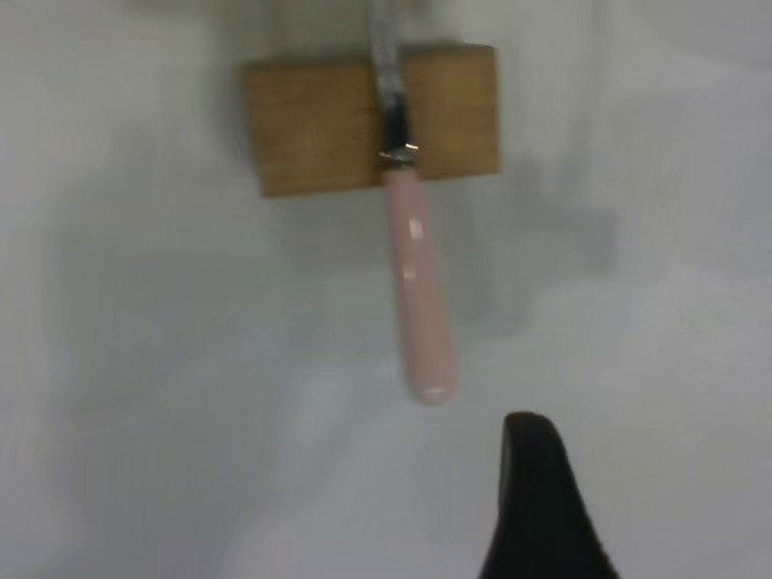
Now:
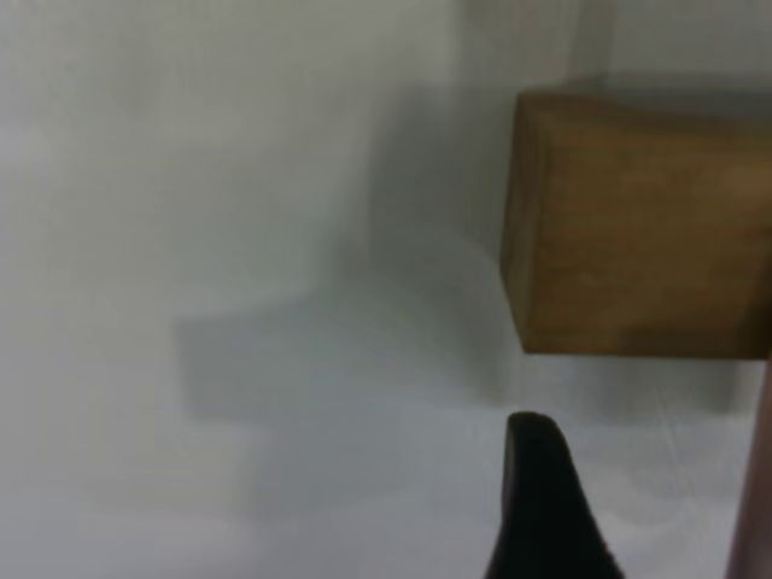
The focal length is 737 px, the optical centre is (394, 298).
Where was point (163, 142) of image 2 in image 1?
[44, 129]
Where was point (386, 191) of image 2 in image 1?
[199, 145]
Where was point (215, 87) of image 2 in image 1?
[75, 89]
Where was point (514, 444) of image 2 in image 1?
on the gripper
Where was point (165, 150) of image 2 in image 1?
[46, 133]
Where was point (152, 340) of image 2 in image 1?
[52, 270]
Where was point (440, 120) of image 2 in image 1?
[225, 95]
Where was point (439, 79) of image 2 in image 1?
[220, 69]
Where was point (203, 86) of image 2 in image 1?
[67, 89]
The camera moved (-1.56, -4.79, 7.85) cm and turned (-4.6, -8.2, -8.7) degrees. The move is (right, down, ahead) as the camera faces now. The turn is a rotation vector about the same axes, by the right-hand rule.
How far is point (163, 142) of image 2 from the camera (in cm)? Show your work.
Same point in image 1: (44, 129)
Lens distortion: small
With the camera's turn undone = (44, 129) rotated by (4.6, 8.2, 8.7) degrees = (191, 34)
Disparity in y = 34 - 142 = -108 px
Pixels from centre = 34 - 298 = -264 px
Depth = (focal length * move down - pixels from centre * move ahead) / disparity = (737 * (-4.79) - (-264) * 7.85) / (-108) = (-3530.23 - (-2072.4)) / (-108) = -1457.83 / (-108) = 13.5 cm
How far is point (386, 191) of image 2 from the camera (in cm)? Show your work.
Same point in image 1: (199, 145)
Lens distortion: small
With the camera's turn undone = (199, 145) rotated by (4.6, 8.2, 8.7) degrees = (335, 67)
Disparity in y = 67 - 191 = -124 px
Pixels from centre = 67 - 298 = -231 px
Depth = (focal length * move down - pixels from centre * move ahead) / disparity = (737 * (-4.79) - (-231) * 7.85) / (-124) = (-3530.23 - (-1813.35)) / (-124) = -1716.88 / (-124) = 13.8 cm
